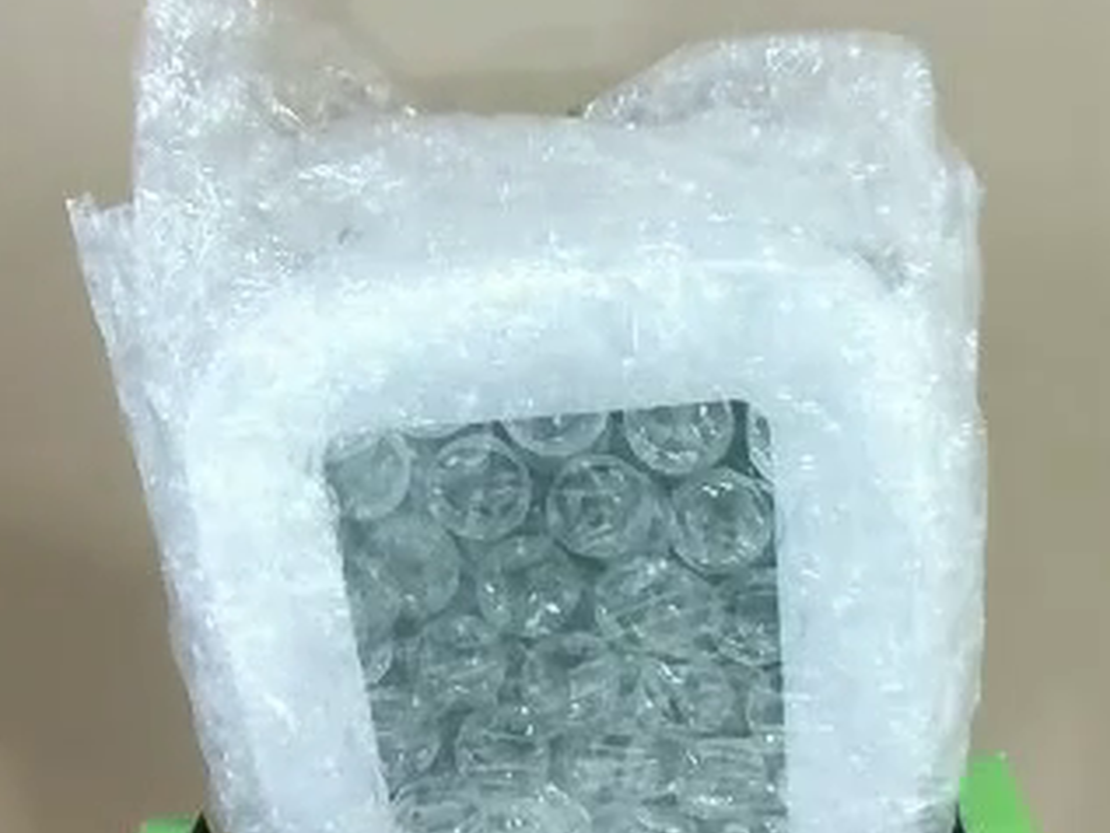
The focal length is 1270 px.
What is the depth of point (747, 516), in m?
0.110
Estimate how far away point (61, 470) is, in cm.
17.9
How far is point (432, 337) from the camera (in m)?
0.106
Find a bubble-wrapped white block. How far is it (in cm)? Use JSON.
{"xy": [505, 404], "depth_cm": 10.8}
